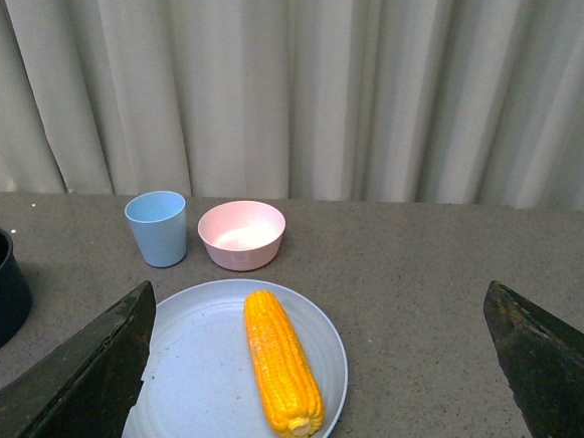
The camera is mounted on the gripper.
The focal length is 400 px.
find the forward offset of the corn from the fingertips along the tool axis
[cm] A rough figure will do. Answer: About 13 cm
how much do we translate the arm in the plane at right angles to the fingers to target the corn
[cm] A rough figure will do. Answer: Left by 0 cm; down by 23 cm
